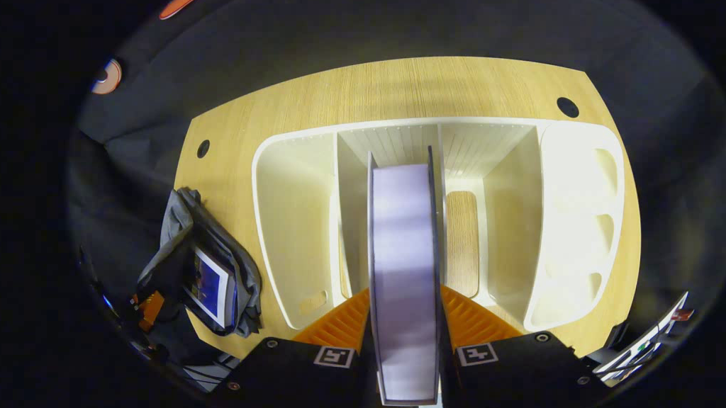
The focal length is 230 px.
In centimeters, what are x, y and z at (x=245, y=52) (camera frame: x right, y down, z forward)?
(-24.0, -31.1, 29.1)

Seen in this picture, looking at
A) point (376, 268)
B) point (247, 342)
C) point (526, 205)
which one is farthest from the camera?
point (247, 342)

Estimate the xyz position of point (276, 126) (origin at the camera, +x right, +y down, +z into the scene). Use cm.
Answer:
(-18.6, -17.7, 42.4)

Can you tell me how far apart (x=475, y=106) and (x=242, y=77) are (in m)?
0.496

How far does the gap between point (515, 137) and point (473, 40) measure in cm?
29.4

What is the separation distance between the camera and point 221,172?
0.455 metres

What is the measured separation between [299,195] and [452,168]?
189mm

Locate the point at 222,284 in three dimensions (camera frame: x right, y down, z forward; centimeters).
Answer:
(-27.0, 16.9, 34.3)

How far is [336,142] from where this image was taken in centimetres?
16.8

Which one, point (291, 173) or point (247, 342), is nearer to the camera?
point (291, 173)

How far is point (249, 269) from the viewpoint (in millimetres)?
377

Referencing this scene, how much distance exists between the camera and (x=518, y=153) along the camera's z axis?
169mm

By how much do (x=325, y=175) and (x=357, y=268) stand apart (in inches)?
5.94

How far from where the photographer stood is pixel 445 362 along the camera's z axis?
0.065 metres

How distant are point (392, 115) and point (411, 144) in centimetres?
21.2

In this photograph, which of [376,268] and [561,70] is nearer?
[376,268]

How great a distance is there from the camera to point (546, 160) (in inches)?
5.10

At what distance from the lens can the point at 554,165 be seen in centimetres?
12.9

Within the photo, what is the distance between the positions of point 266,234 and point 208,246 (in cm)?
30.2

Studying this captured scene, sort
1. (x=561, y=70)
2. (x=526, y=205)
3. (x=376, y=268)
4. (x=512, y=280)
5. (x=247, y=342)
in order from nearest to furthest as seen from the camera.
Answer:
(x=376, y=268)
(x=526, y=205)
(x=512, y=280)
(x=561, y=70)
(x=247, y=342)

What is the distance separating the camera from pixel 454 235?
30.5 cm

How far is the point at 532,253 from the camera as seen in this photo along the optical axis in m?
0.152

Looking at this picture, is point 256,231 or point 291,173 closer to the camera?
point 291,173
